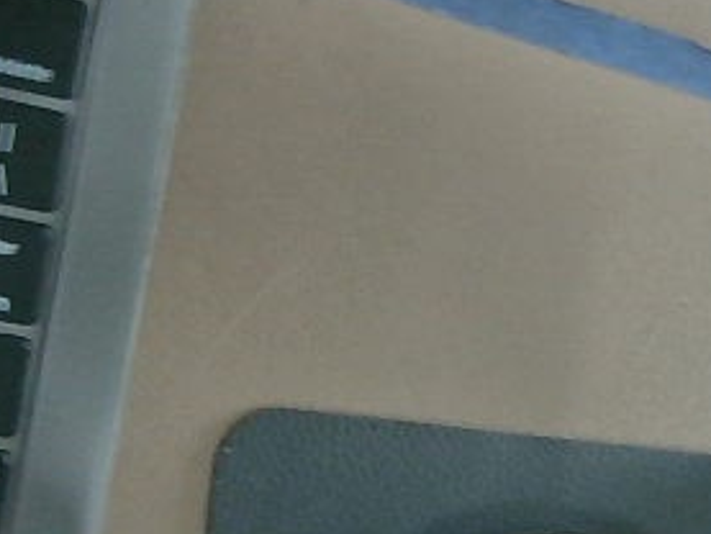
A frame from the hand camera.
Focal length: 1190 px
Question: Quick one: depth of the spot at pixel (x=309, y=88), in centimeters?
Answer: 21.4

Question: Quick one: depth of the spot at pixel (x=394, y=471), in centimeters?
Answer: 21.6

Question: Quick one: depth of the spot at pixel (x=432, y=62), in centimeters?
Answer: 21.7

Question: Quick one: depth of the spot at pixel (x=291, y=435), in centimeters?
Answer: 21.3

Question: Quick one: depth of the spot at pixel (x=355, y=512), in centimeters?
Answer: 21.5

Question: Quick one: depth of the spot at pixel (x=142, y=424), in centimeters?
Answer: 21.1

